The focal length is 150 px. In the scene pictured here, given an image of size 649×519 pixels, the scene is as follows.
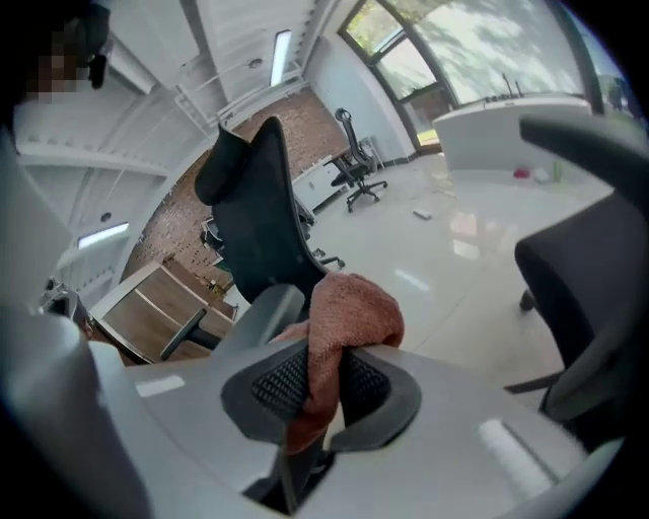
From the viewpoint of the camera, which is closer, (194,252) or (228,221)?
(228,221)

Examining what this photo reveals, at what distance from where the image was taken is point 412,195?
1.415 metres

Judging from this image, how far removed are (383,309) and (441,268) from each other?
2.784 feet

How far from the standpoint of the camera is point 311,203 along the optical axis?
2.900 meters

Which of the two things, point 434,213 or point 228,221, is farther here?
point 434,213

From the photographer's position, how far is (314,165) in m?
2.697

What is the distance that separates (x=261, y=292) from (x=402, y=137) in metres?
3.115

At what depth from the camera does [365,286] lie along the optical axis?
3.89 inches

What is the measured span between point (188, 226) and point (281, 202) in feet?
11.532

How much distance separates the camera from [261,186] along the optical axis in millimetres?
396

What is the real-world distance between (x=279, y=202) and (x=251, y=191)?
0.428ft

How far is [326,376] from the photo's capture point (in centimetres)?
8.4

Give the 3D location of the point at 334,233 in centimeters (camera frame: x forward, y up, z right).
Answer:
(184.6, 32.9, 11.0)

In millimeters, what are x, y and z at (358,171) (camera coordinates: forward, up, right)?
(1698, 1087, 407)

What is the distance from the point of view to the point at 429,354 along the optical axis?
47.3 cm

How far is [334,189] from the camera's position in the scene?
2.943 metres

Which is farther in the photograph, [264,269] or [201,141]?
[201,141]

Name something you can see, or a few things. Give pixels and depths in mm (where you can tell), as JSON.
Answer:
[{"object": "cloth", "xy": [340, 315], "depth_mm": 91}, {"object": "armrest", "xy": [254, 319]}]
